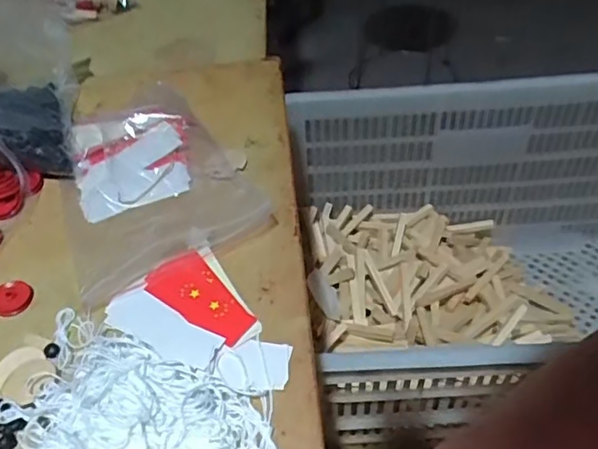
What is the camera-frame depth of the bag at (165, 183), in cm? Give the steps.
Edges: (79, 292), (269, 199)
True span across the line of sight ≈ 18.4 cm
Span in the image = √((269 - 79)² + (292 - 199)²) = 212 px
Focal length ≈ 560 px
Distance = focal length · true span / span in the image = 560 · 18.4 / 212 = 48.6 cm
